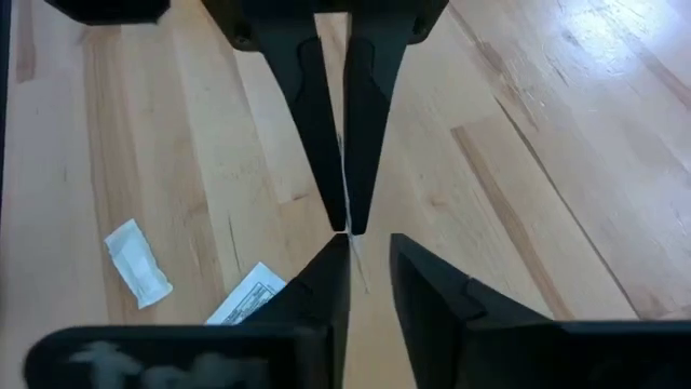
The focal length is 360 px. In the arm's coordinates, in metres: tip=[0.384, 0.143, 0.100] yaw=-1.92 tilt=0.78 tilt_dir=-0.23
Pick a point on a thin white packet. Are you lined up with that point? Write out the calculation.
Thin white packet: at (346, 205)
Where the gripper would land, going straight down: (384, 299)
Offset right in the picture ≈ -0.008 m
Offset up in the picture ≈ 0.011 m
Picture right, in the arm's axes = (cos(yaw), sin(yaw)) = (cos(-1.92), sin(-1.92)) = (-0.342, -0.940)
Picture up, in the arm's axes = (-sin(yaw), cos(yaw)) = (0.940, -0.342)
Move = offset right · picture right + offset up · picture up = -0.008 · (-0.342, -0.940) + 0.011 · (0.940, -0.342) = (0.013, 0.004) m
New position = tip + move = (0.384, 0.143) + (0.013, 0.004) = (0.397, 0.147) m
Distance to move = √(0.013² + 0.004²) = 0.014 m
Lined up (within 0.02 m)? 0.014 < 0.02, so yes
